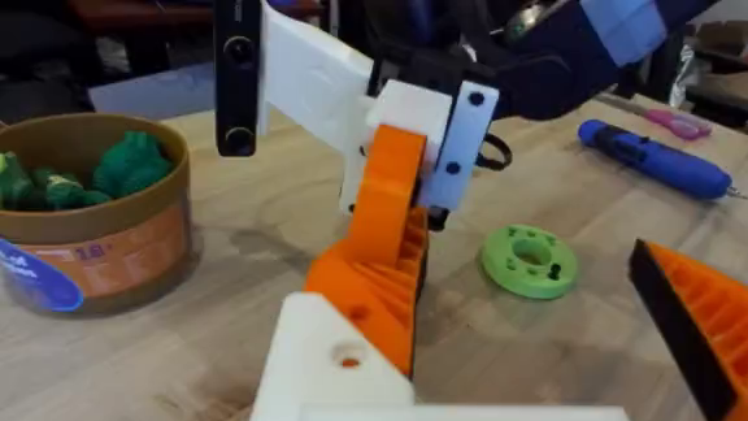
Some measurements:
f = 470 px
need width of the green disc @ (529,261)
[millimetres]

About 85 millimetres, judging by the image.

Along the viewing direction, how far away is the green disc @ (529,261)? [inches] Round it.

The camera is 18 inches from the green disc @ (529,261).

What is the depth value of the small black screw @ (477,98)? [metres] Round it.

The depth is 0.23 metres.

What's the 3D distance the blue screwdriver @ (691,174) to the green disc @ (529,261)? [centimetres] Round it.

Roughly 30 centimetres in a straight line.

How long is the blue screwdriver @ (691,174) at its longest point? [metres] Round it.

Maybe 0.23 metres.

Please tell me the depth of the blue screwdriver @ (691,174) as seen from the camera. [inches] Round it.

About 24 inches.

